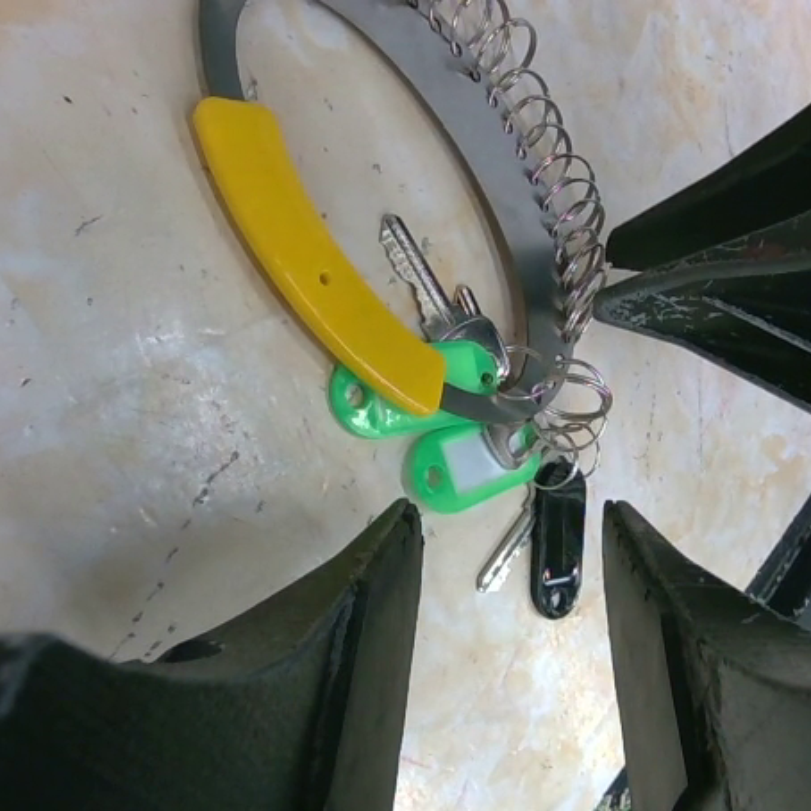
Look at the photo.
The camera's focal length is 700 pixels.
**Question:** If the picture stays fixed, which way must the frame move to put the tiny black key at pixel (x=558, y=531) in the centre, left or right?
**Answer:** right

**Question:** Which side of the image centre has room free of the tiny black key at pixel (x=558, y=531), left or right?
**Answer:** left

